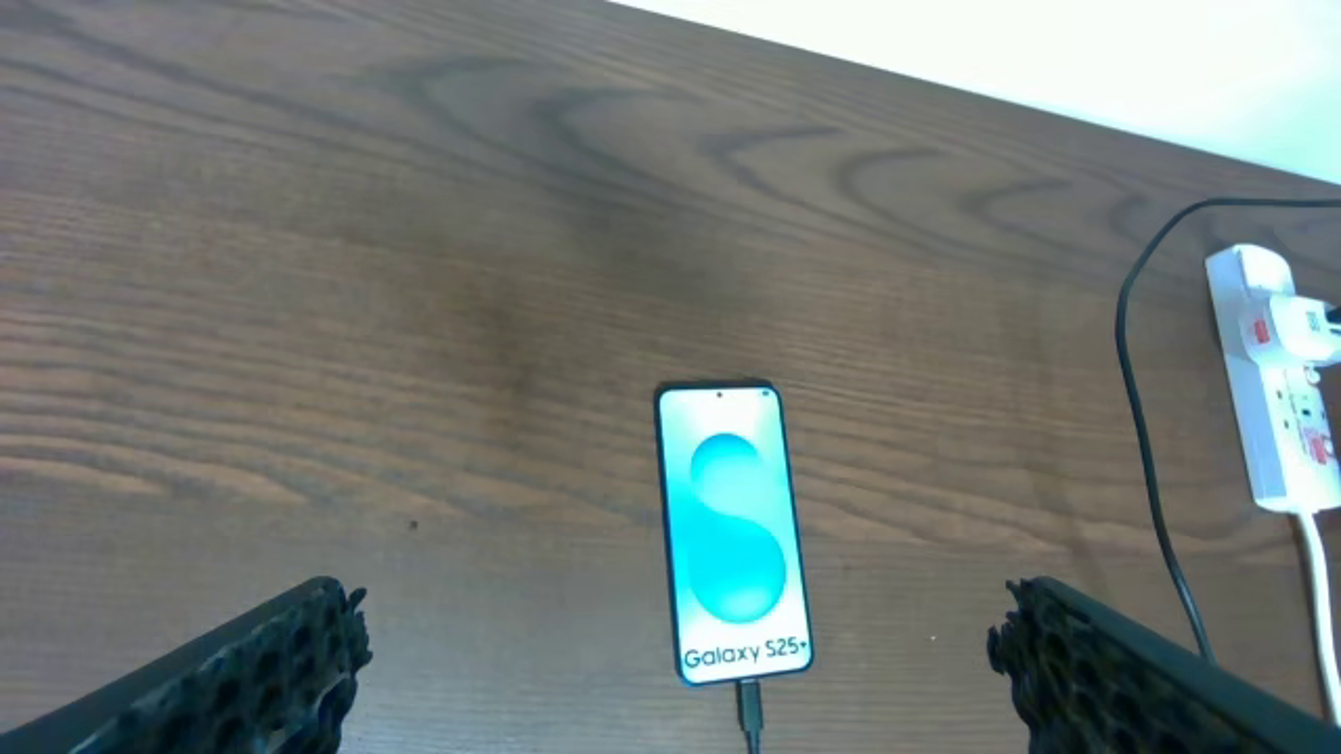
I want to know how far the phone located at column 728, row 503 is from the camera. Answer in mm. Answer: 374
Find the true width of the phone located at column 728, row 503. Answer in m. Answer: 0.075
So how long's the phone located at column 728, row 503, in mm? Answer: 157
